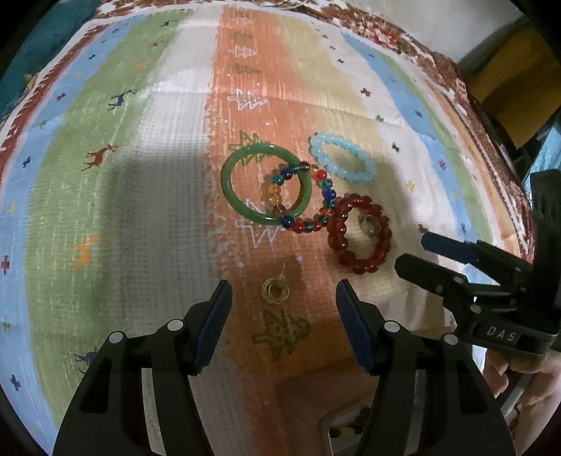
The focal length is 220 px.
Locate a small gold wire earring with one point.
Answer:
(275, 289)

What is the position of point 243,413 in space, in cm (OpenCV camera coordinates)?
(-2.8, 12.4, 10.6)

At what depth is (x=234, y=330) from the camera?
0.414 feet

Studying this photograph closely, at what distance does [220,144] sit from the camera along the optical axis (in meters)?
0.17

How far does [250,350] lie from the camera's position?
0.411 feet

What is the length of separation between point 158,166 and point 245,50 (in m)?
0.24

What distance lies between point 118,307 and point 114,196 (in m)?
0.08

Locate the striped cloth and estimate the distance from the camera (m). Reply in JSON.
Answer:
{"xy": [140, 175], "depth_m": 0.135}

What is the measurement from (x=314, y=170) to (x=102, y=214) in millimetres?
177

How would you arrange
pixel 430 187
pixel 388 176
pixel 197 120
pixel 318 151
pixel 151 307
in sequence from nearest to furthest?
1. pixel 151 307
2. pixel 197 120
3. pixel 318 151
4. pixel 388 176
5. pixel 430 187

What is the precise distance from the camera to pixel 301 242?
162 millimetres

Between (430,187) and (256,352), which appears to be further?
(430,187)

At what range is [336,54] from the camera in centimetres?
30.9

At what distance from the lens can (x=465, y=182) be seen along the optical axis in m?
0.32

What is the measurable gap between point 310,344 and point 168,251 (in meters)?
0.12

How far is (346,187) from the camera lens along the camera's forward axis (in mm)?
195

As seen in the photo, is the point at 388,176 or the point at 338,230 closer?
the point at 338,230

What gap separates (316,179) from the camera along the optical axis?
185 mm

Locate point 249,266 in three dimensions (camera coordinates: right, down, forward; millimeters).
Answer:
(-24, 23, 143)
